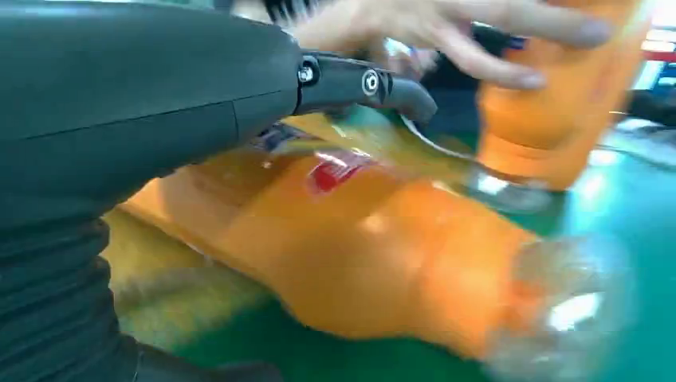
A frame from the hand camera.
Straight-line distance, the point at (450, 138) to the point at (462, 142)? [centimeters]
About 1.7 centimeters

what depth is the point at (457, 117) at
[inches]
About 17.8 inches

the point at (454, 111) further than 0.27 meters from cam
Yes

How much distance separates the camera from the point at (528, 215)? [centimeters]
About 28.4 centimeters

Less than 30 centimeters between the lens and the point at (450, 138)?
No

